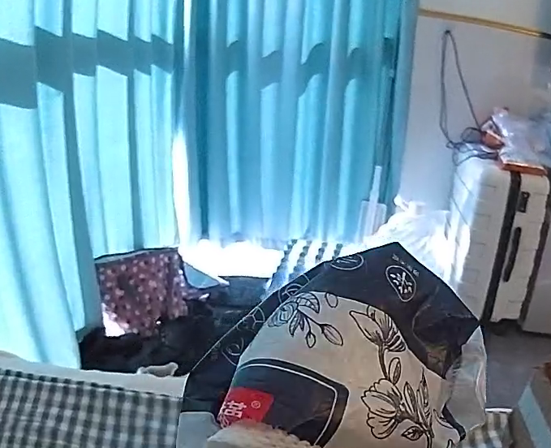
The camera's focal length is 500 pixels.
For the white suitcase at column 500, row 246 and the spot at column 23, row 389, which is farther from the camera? The white suitcase at column 500, row 246, I'd say.
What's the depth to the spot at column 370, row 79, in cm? 198.4 cm or so.
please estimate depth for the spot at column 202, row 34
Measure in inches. It's about 78.0 in away.
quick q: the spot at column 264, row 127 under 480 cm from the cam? Yes
